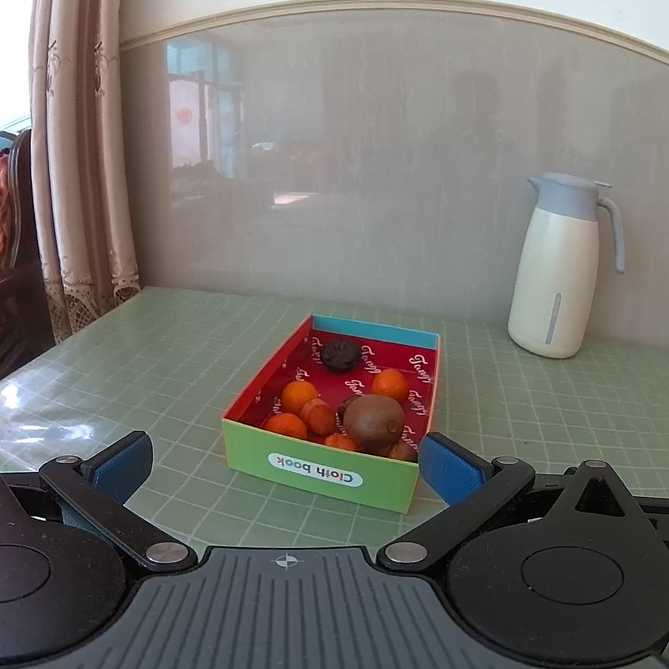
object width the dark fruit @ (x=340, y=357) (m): 0.04
